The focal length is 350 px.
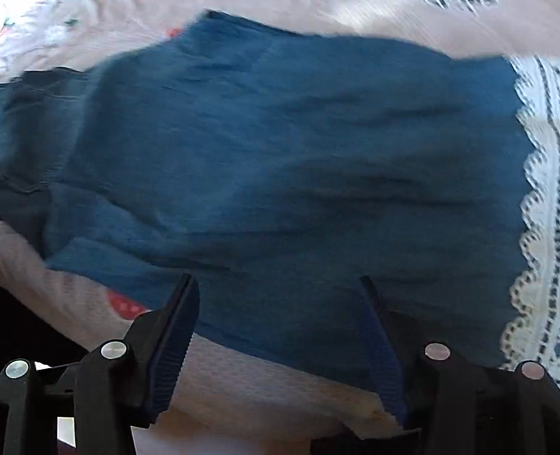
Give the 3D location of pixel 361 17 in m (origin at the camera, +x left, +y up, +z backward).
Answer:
(-0.074, 0.186, -0.259)

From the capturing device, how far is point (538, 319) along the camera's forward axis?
0.11 meters

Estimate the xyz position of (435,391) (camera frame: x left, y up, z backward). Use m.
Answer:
(-0.034, -0.037, -0.065)

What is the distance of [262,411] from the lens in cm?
16.5

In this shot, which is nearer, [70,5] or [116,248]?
[116,248]

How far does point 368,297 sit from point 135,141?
6.75 inches

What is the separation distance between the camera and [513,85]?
0.15 metres

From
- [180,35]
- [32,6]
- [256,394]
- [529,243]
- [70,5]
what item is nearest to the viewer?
[529,243]

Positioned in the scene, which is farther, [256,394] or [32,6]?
[32,6]

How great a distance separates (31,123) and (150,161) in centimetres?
15.0

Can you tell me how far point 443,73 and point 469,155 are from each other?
6.3 cm

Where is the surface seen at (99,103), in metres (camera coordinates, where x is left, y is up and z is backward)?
(0.134, 0.089, -0.217)

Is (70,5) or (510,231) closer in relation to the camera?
(510,231)

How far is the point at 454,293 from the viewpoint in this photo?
0.13 meters

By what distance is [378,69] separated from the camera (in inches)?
7.23

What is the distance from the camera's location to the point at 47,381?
6.8cm

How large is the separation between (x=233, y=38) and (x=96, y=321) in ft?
0.70

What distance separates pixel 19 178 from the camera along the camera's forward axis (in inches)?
8.21

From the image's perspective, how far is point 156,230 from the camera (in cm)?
16.9

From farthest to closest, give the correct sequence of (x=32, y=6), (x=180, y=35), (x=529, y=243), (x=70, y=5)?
(x=32, y=6)
(x=70, y=5)
(x=180, y=35)
(x=529, y=243)

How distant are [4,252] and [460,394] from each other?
0.32 metres

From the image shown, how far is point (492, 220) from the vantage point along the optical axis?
0.13 m

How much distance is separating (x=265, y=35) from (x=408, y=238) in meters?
0.17
